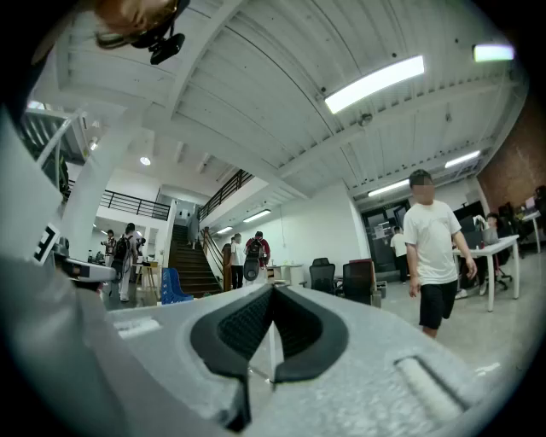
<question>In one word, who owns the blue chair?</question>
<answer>Unknown</answer>
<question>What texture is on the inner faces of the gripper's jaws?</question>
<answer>A fine grid-like texture</answer>
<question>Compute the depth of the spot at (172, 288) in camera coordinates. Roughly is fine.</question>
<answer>I'd say 0.7 metres.</answer>
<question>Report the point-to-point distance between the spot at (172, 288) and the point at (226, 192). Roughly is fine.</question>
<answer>About 4.2 metres, straight-line.</answer>
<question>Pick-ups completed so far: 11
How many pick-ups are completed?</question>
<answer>11 pick-ups</answer>
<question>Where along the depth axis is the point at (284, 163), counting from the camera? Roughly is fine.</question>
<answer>Roughly 2.4 metres.</answer>
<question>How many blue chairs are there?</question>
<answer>Just one</answer>
